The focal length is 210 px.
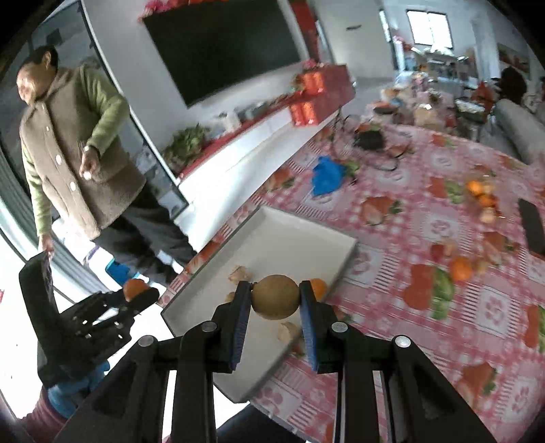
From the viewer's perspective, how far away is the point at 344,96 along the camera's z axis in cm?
229.9

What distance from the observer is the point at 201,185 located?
1.647 metres

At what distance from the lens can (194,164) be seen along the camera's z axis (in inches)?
61.79

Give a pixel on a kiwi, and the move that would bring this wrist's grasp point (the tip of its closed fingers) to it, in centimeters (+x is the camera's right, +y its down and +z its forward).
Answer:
(275,297), offset (-0.1, -0.2, -2.0)

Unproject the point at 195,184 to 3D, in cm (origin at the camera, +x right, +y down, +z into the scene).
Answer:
(-64.9, -39.2, 159.5)

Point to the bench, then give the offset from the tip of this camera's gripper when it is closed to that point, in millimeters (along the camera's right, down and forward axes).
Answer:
(426, 218), offset (271, -62, 176)

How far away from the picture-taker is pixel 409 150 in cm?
44.6

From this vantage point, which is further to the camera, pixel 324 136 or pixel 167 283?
pixel 167 283

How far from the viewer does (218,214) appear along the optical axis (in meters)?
1.485

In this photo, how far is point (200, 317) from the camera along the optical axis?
317 millimetres

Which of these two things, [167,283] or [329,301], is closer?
[329,301]

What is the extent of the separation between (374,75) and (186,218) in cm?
452.1

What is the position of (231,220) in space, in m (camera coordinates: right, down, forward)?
(-0.087, -0.024, 0.421)

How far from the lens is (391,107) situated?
2.524ft

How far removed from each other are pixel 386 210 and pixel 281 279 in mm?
316

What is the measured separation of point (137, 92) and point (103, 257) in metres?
1.285

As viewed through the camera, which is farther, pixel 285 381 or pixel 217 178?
pixel 217 178

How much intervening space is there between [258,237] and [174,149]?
5.090 ft

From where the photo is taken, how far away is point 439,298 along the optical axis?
21.6 cm
